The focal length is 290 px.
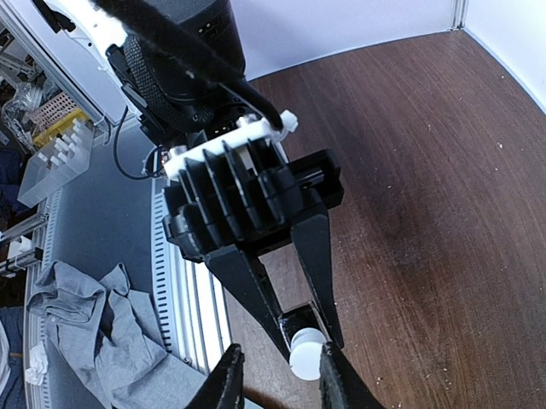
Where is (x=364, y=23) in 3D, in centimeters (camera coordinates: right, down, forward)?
(21.1, -43.2, 58.3)

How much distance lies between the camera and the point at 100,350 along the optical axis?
0.362 metres

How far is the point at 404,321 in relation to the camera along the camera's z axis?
1.097 feet

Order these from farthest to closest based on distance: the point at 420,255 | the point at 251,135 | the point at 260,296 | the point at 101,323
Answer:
the point at 101,323 > the point at 420,255 > the point at 260,296 > the point at 251,135

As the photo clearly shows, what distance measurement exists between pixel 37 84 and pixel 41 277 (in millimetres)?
647

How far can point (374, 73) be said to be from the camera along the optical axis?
544 millimetres

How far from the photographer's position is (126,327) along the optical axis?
396 mm

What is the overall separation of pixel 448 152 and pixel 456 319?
0.267 m

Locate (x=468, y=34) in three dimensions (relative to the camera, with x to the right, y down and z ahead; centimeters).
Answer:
(49.5, -43.5, 54.5)

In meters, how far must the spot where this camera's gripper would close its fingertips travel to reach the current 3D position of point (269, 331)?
0.050

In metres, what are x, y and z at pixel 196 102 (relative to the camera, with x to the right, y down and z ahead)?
(-0.047, -0.059, 0.158)

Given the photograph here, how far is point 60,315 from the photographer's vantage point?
39.9 centimetres

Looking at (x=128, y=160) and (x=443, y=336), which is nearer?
(x=443, y=336)

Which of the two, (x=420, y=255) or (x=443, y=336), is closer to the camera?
(x=443, y=336)

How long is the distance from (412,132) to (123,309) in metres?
0.583

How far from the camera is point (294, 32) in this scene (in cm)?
58.0

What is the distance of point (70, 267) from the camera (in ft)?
1.559

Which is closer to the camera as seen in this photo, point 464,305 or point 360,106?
point 464,305

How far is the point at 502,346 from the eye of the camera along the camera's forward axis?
27.5 cm

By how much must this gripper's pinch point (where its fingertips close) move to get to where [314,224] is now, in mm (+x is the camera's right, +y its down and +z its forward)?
(17, -44, 48)

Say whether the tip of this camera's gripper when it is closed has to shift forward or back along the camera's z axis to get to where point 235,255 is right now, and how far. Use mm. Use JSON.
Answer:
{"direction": "forward", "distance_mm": 47}

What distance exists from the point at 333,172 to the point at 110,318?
1.516ft

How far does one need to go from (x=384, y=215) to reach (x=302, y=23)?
0.461 metres

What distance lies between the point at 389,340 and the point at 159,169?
50.4 cm

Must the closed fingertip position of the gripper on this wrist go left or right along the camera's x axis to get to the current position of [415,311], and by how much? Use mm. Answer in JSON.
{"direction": "right", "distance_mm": 183}

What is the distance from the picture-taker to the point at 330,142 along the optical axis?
0.489 m

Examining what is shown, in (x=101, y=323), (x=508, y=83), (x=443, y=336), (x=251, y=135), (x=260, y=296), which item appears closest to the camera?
(x=251, y=135)
